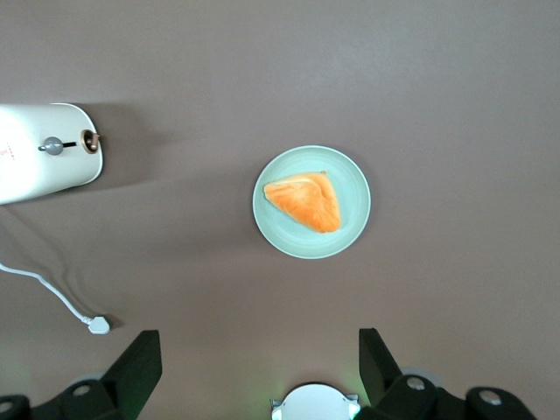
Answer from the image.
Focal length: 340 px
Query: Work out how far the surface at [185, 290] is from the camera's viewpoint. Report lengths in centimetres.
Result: 65.6 centimetres
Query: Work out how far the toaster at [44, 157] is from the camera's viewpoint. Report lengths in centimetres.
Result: 44.4 centimetres
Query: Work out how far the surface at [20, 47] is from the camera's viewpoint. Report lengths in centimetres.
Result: 54.3 centimetres
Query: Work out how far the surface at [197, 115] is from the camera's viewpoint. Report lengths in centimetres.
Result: 56.3 centimetres
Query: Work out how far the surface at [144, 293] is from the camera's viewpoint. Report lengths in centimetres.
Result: 66.1 centimetres
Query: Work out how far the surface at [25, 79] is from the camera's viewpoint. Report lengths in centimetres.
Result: 55.6 centimetres
